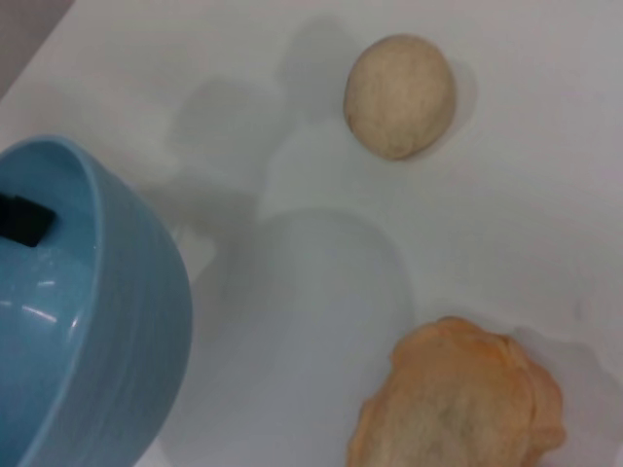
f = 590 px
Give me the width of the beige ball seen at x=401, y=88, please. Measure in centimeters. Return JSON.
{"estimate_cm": 5.6}
